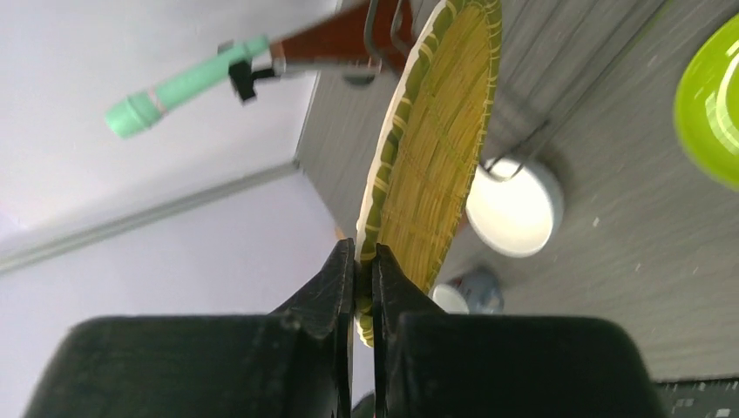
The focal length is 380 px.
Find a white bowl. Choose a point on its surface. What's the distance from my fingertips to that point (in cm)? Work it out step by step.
Where the fingertips would meet: pixel (363, 253), depth ≈ 14.9 cm
White bowl: pixel (514, 206), depth ≈ 43.4 cm
Ahead = object depth − fingertip depth = 43.4 − 14.9 = 28.5 cm
Right of the fingertips ≈ 16.8 cm
Down from the fingertips ≈ -2.1 cm
Total distance = √(ahead² + right² + down²) = √(28.5² + 16.8² + (-2.1)²) = 33.1 cm
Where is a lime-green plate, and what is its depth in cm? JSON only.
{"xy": [707, 100], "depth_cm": 30.3}
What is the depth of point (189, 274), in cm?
88.0
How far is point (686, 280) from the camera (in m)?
0.373
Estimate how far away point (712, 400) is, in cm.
39.4
